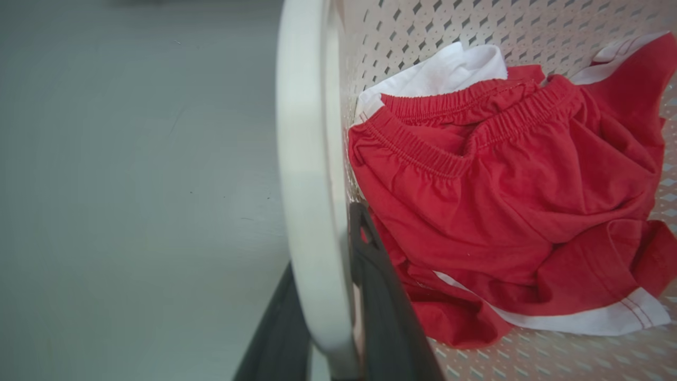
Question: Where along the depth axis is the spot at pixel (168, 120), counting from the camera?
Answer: About 8.7 in

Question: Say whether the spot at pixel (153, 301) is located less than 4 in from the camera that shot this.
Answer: No

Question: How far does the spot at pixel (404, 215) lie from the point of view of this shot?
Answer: About 6.6 in

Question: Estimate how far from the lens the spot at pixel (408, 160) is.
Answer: About 6.2 in

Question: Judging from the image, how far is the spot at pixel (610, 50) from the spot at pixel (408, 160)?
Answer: About 6.9 in

